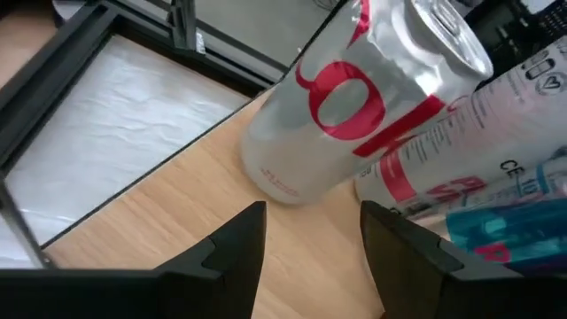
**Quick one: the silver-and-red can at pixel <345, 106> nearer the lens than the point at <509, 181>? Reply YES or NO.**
YES.

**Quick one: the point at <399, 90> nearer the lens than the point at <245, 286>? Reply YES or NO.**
NO.

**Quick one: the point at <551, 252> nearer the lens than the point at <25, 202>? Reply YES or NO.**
YES.

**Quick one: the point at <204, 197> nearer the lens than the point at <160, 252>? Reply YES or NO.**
NO.

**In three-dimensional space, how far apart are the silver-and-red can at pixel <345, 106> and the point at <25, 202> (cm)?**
17.4

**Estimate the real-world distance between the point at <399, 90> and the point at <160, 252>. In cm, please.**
12.3

